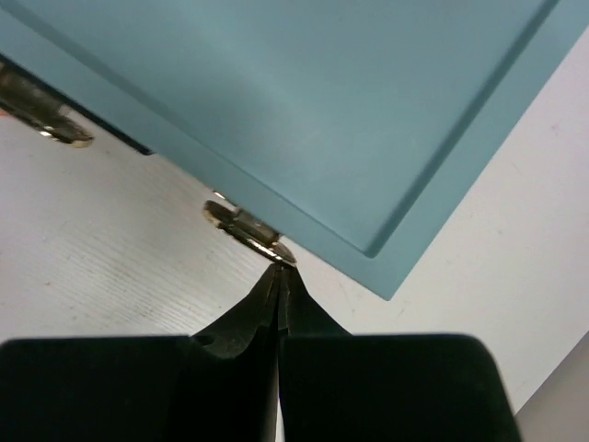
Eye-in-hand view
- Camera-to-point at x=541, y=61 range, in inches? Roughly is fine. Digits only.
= 4
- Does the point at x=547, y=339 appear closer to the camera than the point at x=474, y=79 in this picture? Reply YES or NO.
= NO
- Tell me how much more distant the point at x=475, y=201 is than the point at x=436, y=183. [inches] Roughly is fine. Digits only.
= 7
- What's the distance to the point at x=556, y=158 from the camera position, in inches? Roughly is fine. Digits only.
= 12
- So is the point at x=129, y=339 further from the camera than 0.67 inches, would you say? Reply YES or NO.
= YES
